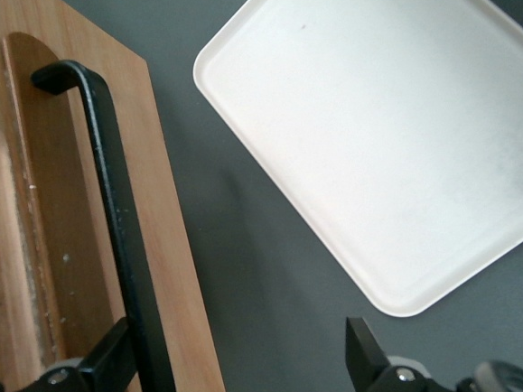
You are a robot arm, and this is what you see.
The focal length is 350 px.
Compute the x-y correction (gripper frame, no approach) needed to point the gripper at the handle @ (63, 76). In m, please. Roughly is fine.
Left: 0.08m, up: 0.11m.
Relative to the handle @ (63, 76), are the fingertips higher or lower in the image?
Lower.
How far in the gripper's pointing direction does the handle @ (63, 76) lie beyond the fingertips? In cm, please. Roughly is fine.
2cm.
